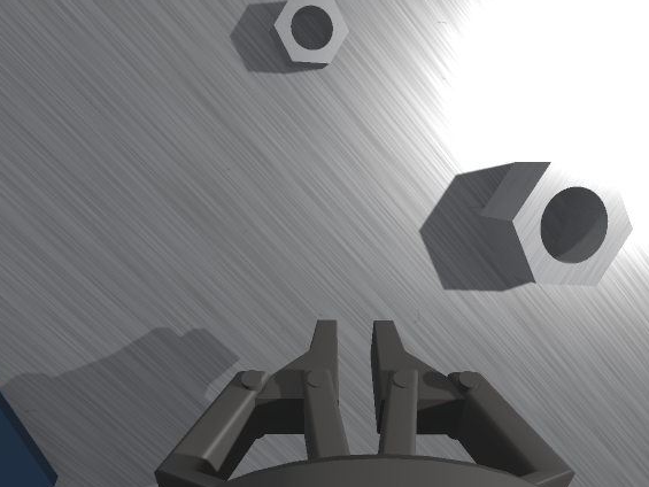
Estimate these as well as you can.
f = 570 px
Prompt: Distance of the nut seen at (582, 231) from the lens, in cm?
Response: 19.4

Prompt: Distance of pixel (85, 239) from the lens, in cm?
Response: 16.5

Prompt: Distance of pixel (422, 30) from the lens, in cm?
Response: 18.0

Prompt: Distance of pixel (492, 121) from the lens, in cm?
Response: 19.0

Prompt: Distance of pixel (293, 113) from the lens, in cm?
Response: 17.4

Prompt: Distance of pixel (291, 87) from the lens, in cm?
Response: 17.3

